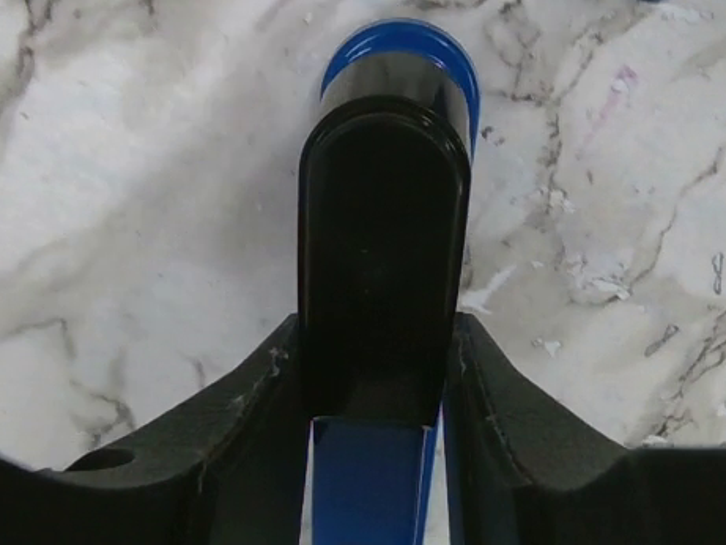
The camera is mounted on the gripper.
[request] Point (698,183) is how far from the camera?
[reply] That's 0.180 metres.
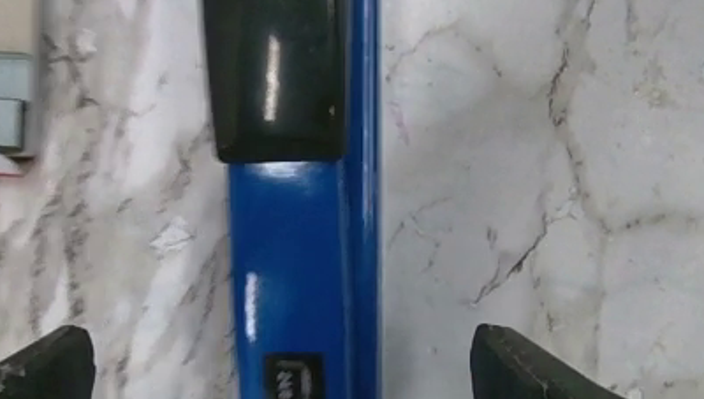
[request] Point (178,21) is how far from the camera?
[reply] That's 0.198 metres.
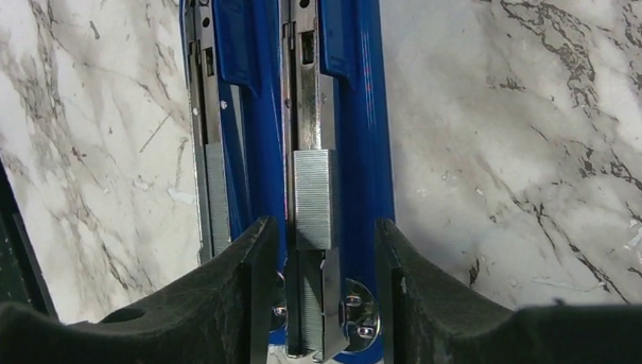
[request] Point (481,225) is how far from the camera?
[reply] That's 0.153 metres.
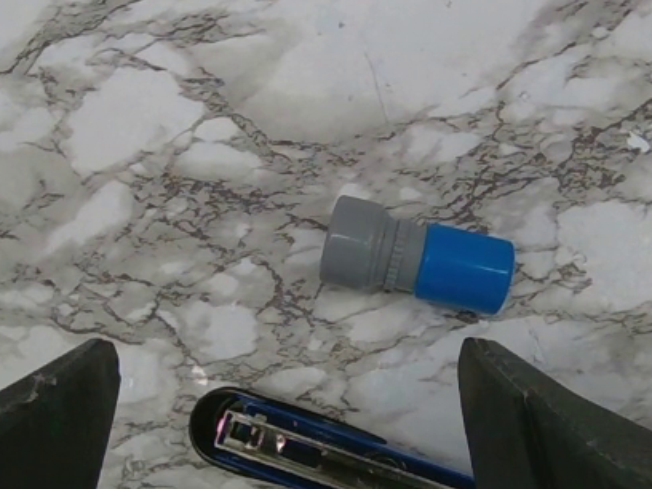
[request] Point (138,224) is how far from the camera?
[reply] That's 0.276 metres.
